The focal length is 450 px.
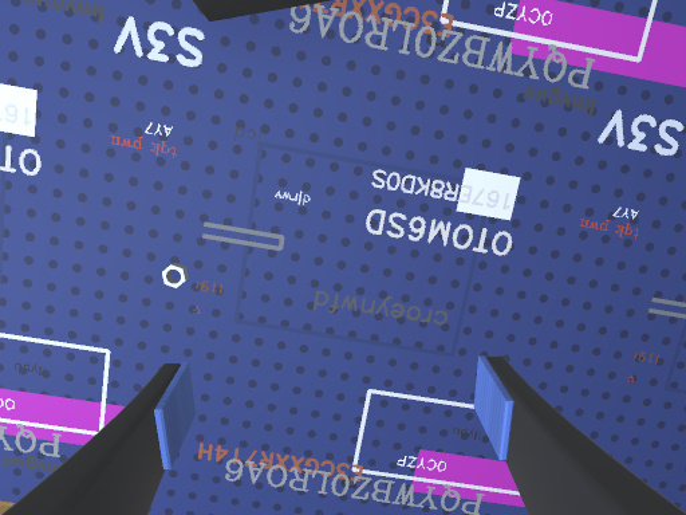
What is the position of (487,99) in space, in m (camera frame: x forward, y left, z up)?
(0.265, -0.085, 0.092)

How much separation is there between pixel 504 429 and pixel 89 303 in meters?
0.263

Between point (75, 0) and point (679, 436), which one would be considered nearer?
point (75, 0)

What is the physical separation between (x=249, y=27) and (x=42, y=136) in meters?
0.136

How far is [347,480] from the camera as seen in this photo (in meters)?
0.307

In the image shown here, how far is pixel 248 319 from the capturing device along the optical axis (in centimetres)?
28.5

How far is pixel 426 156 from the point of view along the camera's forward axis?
0.270m

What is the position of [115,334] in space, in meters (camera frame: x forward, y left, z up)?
(0.285, 0.143, -0.049)

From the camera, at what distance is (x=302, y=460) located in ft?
0.997

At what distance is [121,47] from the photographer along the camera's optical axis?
255 mm

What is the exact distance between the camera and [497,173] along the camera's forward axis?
27.3 centimetres

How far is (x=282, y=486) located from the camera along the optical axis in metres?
0.307

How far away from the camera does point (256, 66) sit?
25.9 centimetres

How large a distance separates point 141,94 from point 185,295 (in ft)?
0.396

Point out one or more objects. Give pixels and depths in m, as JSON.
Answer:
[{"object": "nut", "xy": [180, 270], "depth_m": 0.272}]

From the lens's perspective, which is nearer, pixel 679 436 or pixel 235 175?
pixel 235 175

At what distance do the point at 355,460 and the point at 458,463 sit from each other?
7.0 cm
